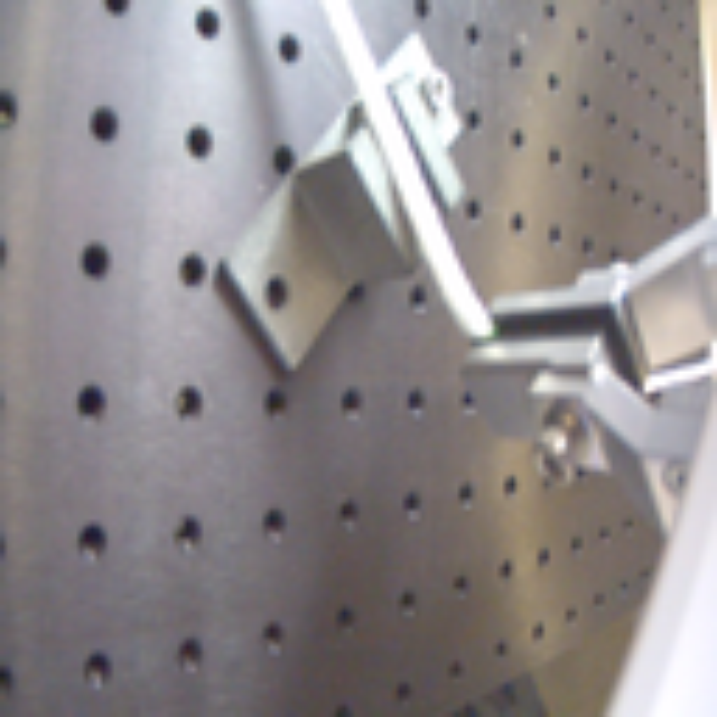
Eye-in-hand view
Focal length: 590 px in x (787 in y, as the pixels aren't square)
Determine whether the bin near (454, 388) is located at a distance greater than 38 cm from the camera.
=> The camera can't see the bin from here.
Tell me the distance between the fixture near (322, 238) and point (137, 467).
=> I'd say 6.8 cm.
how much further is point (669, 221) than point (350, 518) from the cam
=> About 12.5 cm further away.
